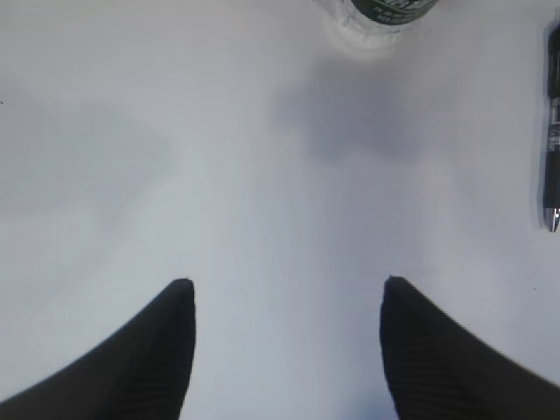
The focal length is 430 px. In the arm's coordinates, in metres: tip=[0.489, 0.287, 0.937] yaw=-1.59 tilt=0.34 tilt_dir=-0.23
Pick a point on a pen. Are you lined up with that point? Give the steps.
Pen: at (551, 197)
Going straight down, the gripper lands at: (266, 238)
Gap right in the image ≈ 0.181 m
Gap up in the image ≈ 0.028 m
Image right, in the arm's axes = (cos(yaw), sin(yaw)) = (cos(-1.59), sin(-1.59)) = (-0.019, -1.000)
Image up, in the arm's axes = (-sin(yaw), cos(yaw)) = (1.000, -0.019)
Move = gap right × image right + gap up × image up = 0.181 × (-0.019, -1.000) + 0.028 × (1.000, -0.019) = (0.025, -0.182) m
New position = tip + move = (0.489, 0.287) + (0.025, -0.182) = (0.514, 0.105) m
Length of the move = √(0.025² + (-0.182)²) = 0.184 m
Lined up (within 0.02 m)? 0.184 ≥ 0.02, so no
